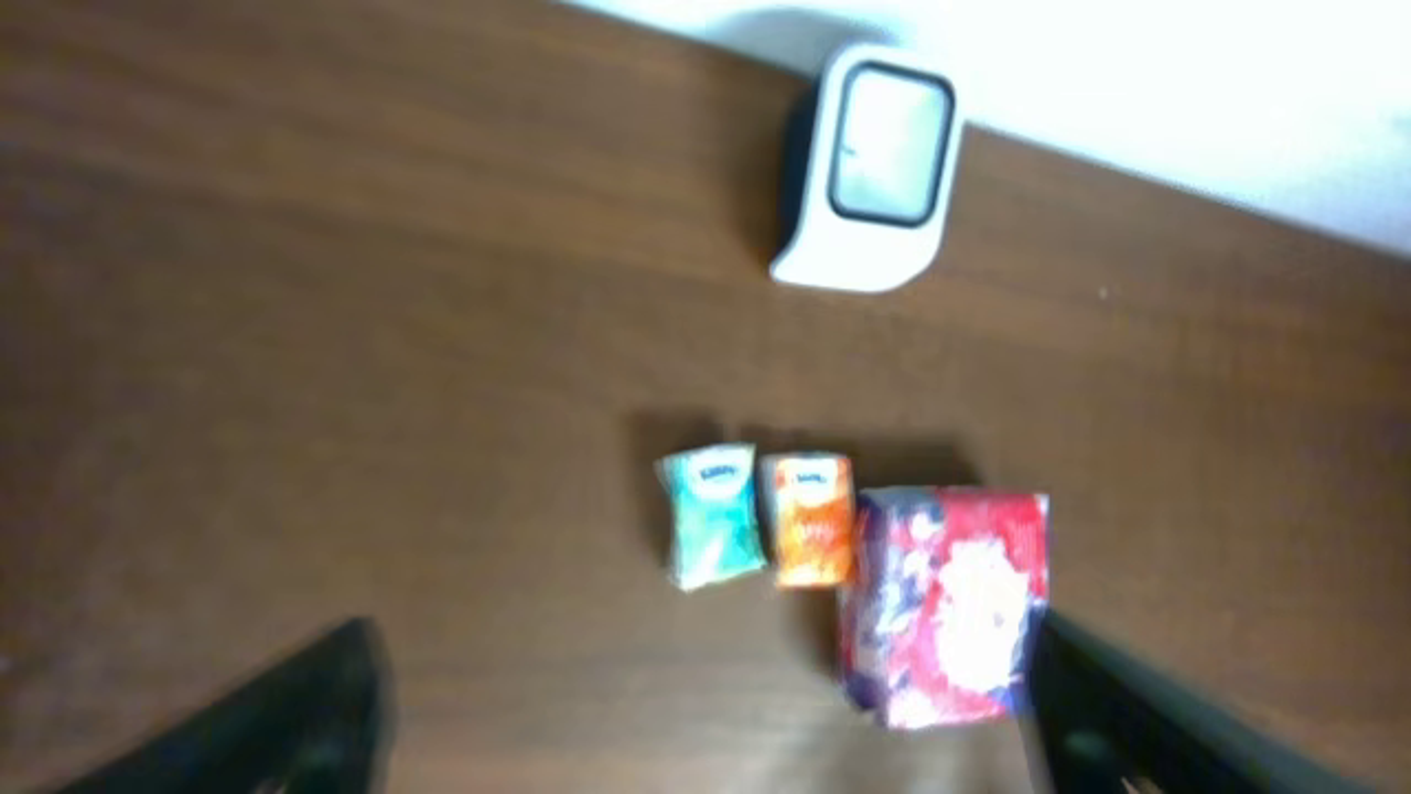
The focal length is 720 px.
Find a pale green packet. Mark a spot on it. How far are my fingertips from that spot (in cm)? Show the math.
Where the fingertips would meet: at (699, 651), depth ~ 9.5 cm
Pale green packet: at (708, 475), depth ~ 39.6 cm
Ahead = object depth - fingertip depth = 39.6 - 9.5 = 30.1 cm
Right of the fingertips ~ 0.2 cm
Down from the fingertips ~ 0.9 cm
Total distance = sqrt(ahead**2 + right**2 + down**2) = sqrt(30.1**2 + 0.2**2 + 0.9**2) = 30.1 cm
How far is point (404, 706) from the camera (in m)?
0.371
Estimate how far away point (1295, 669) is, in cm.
58.7
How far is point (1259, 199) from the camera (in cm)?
58.8
